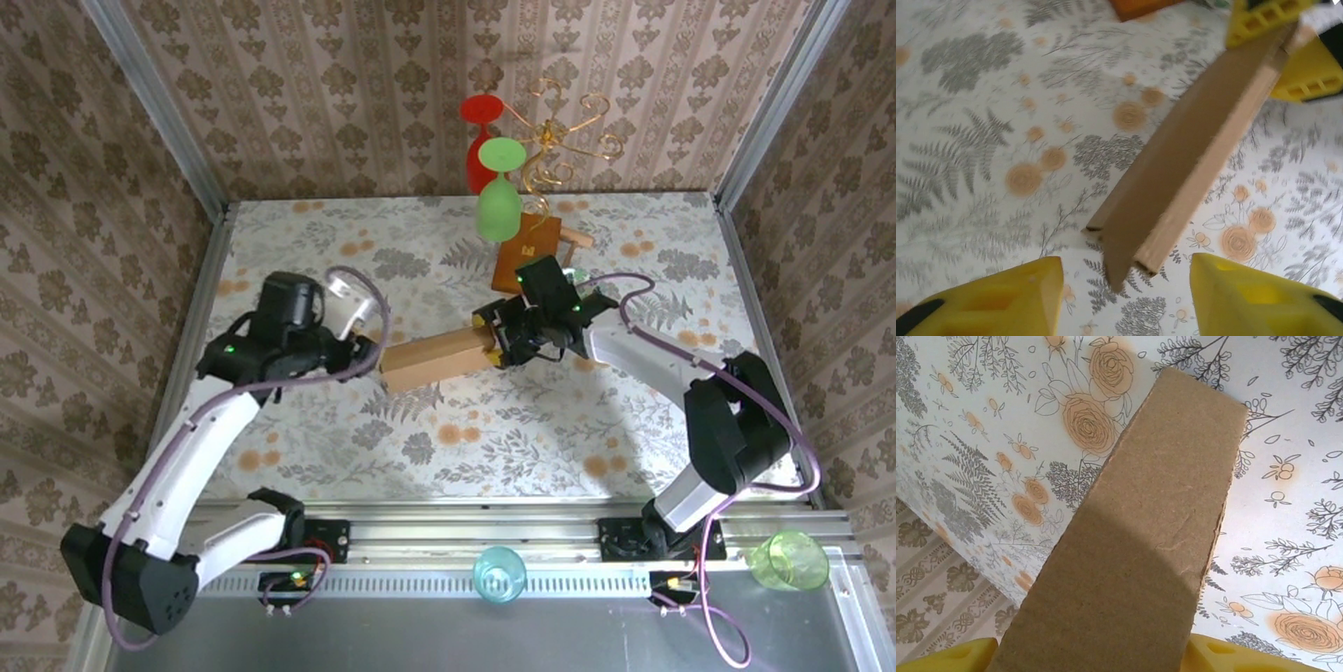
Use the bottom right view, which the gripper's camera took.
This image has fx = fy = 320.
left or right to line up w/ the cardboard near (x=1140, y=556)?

Easy: right.

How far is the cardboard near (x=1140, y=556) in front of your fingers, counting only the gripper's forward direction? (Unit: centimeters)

About 0.6 centimeters.

